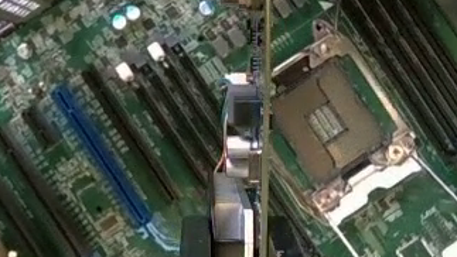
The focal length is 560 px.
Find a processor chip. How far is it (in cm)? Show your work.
Location: (321, 116)
Opposite edges: (298, 83), (353, 164)
Size in pixels = sqrt((353 - 298)**2 + (164 - 83)**2) = 98 px
Actual size ~ 5.5 cm
Depth = focal length * actual size / size in pixels = 560 * 5.5 / 98 = 31.4 cm
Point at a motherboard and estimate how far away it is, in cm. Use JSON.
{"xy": [62, 153], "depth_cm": 31.9}
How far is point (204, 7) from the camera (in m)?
0.311
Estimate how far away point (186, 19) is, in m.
0.319
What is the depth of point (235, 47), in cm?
31.7
